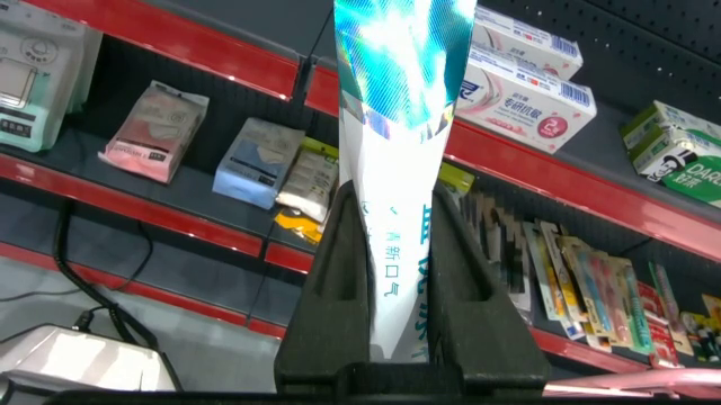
farther object (the spot at pixel (685, 119) | the spot at pixel (141, 249)) = spot at pixel (141, 249)
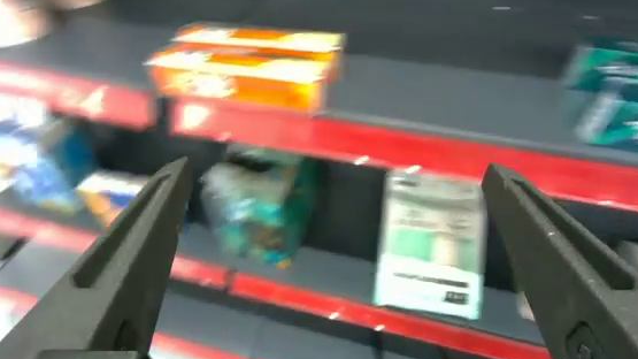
farther object (the spot at pixel (229, 300) | the spot at pixel (605, 154)) = spot at pixel (229, 300)
